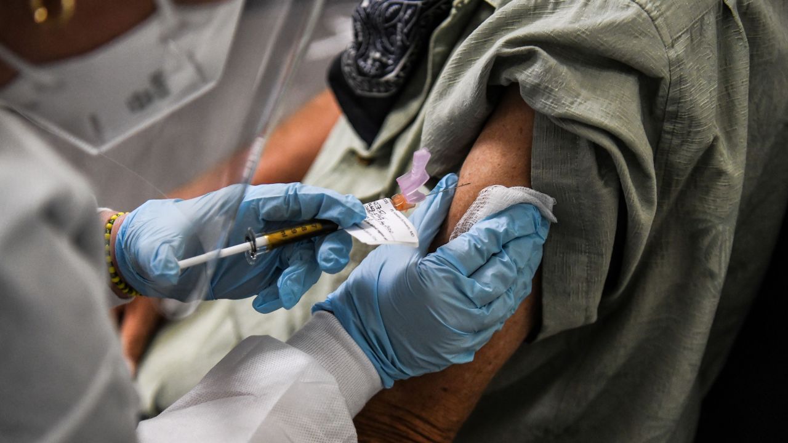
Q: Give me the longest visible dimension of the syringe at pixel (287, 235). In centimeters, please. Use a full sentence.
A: The true length of the syringe at pixel (287, 235), not its pixel size, is 16.6 cm.
